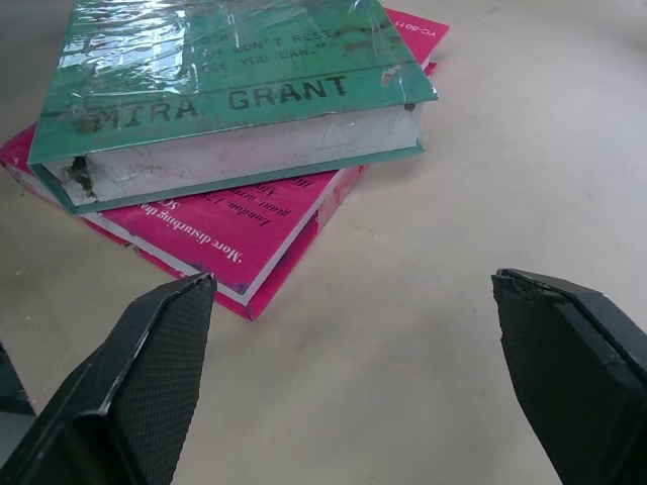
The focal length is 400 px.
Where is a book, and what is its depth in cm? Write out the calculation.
Pixel: (178, 98)
Opposite edges: (43, 106), (422, 106)
Apparent span = 422 - 43 = 379 px
True span ≈ 15.7 cm
Depth = focal length · true span / apparent span = 400 · 15.7 / 379 = 16.6 cm
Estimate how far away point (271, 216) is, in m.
0.160
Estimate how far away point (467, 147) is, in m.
0.207
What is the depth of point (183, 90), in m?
0.168
